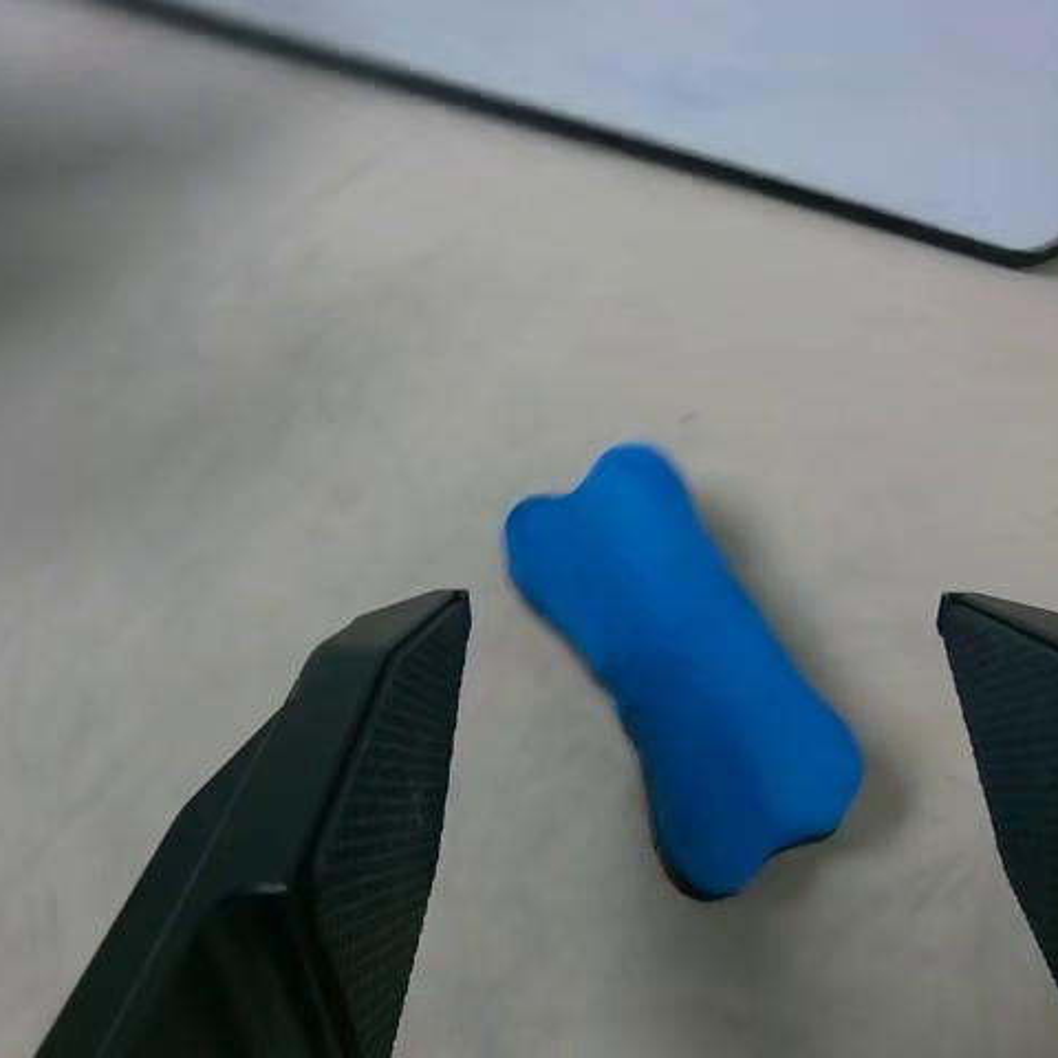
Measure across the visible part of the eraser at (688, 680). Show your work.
Physical span ≈ 6.9 cm
Edges: (574, 487), (787, 848)
Apparent span = √((787 - 574)² + (848 - 487)²) = 419 px
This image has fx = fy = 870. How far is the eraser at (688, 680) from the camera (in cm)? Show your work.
Distance = focal length × physical span / apparent span = 870 × 6.9 / 419 = 14.3 cm
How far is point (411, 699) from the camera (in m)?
0.080
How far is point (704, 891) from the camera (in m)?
0.134
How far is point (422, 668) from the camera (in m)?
0.084
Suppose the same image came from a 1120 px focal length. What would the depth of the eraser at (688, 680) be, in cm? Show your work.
Distance = focal length × physical span / apparent span = 1120 × 6.9 / 419 = 18.4 cm
